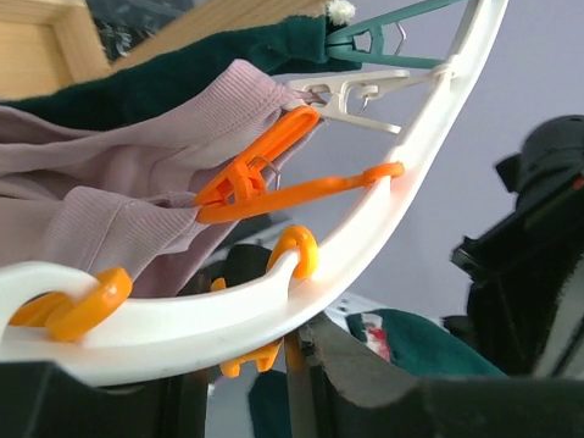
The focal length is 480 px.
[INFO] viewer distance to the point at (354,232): 13 cm
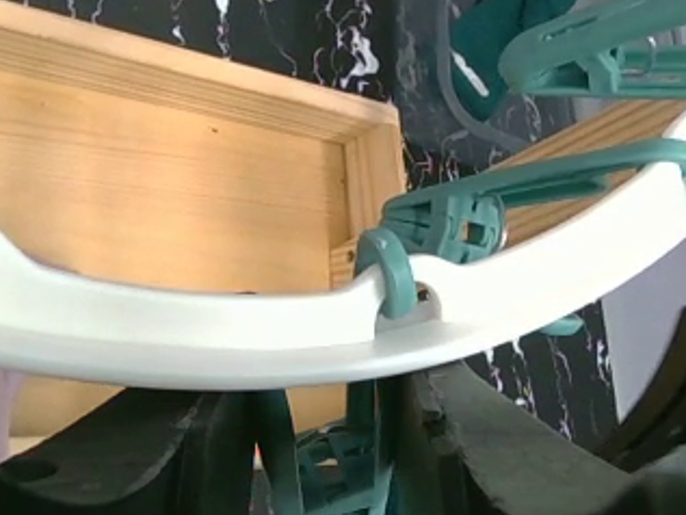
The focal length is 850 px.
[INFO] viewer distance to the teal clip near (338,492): 14 cm
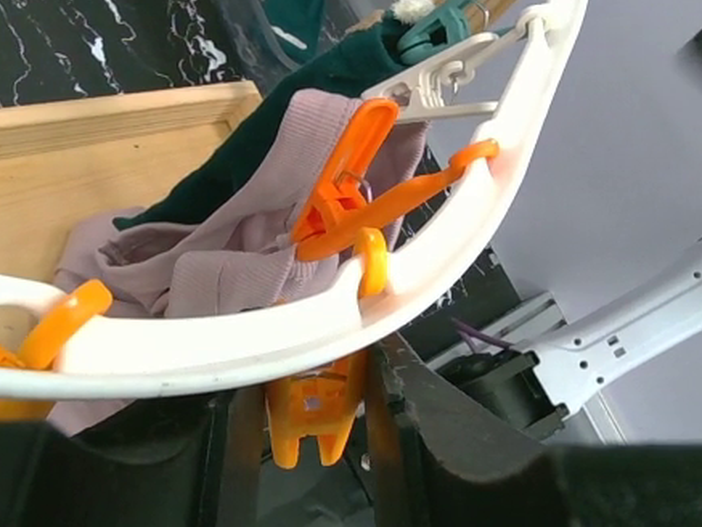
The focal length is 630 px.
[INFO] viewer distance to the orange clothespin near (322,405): 13 cm
